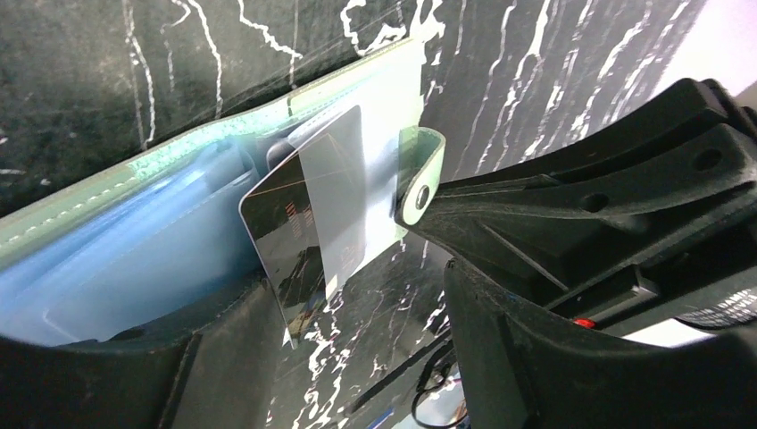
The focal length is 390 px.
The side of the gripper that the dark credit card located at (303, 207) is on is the left.
